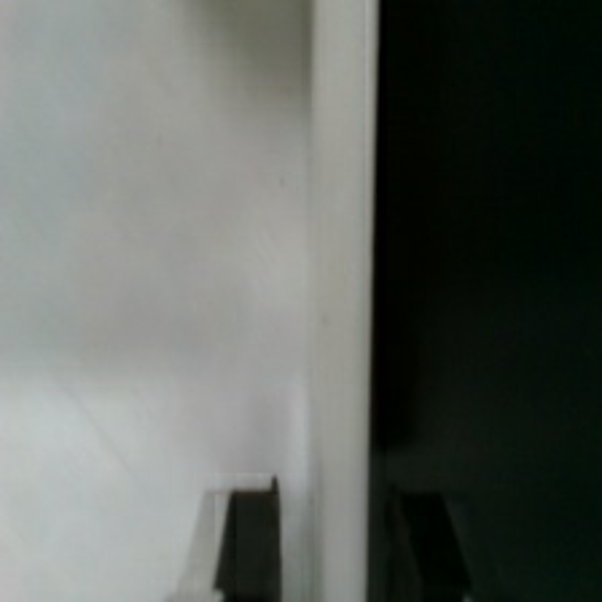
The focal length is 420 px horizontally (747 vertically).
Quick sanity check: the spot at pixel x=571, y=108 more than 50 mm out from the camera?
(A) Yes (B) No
A
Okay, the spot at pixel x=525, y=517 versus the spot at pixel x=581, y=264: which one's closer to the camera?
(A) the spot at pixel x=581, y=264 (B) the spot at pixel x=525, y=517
A
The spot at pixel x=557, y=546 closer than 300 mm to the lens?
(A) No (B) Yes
B
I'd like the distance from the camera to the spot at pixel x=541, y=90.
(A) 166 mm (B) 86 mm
B
